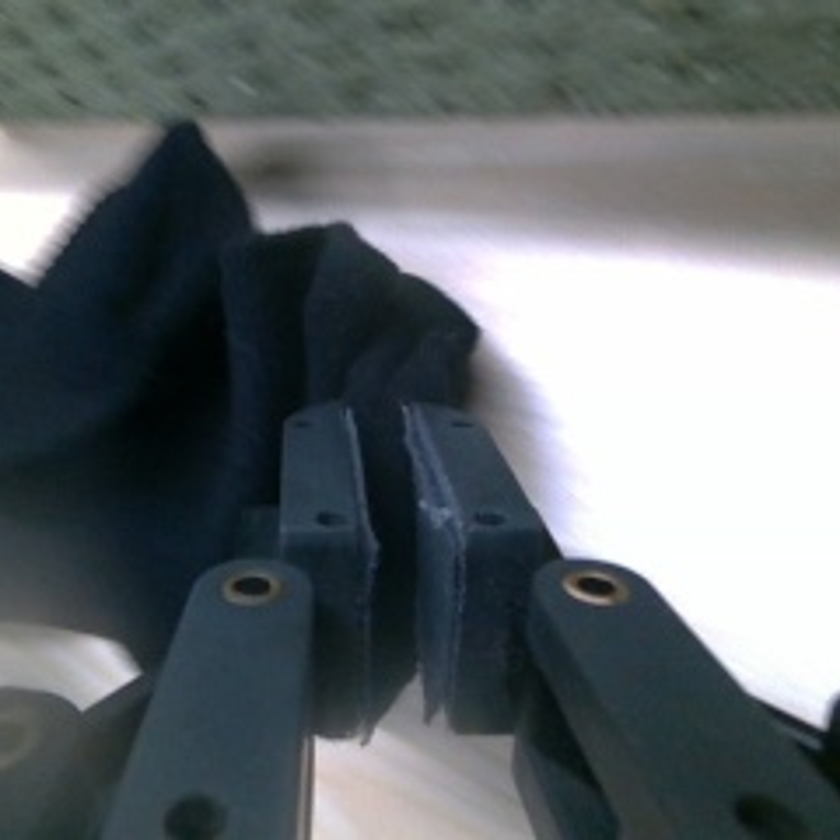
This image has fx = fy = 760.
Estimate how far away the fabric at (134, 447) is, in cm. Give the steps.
Real size ≈ 11.2 cm
Endpoints: (99, 633), (196, 131)
Apparent size = √((196 - 99)² + (633 - 131)²) = 511 px
Depth = focal length × real size / apparent size = 760 × 11.2 / 511 = 16.7 cm
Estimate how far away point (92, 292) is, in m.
0.166
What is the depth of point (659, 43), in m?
0.122
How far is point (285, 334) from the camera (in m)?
0.136
